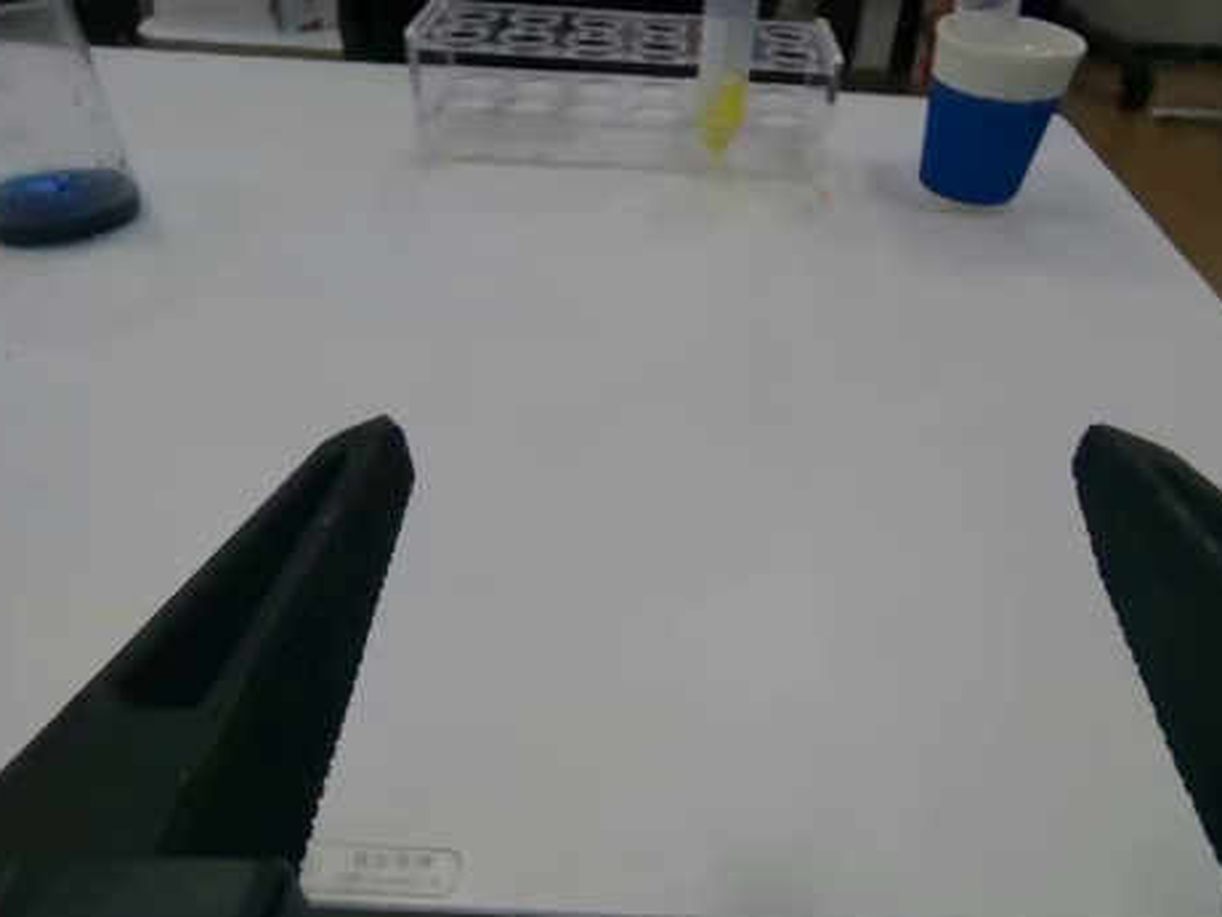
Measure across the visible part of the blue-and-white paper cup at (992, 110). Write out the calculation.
Actual size: about 6.2 cm
Endpoints: (930, 103), (1049, 117)
Size in the image = sqrt((1049 - 930)^2 + (117 - 103)^2) = 120 px
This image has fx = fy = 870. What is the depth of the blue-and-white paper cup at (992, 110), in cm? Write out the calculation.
Distance from the camera = focal length * actual size / size in the image = 870 * 6.2 / 120 = 45.0 cm
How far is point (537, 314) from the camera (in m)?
0.397
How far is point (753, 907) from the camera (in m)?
0.210
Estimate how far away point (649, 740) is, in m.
0.242
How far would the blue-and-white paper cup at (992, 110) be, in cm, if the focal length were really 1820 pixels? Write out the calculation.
Distance from the camera = focal length * actual size / size in the image = 1820 * 6.2 / 120 = 94.0 cm
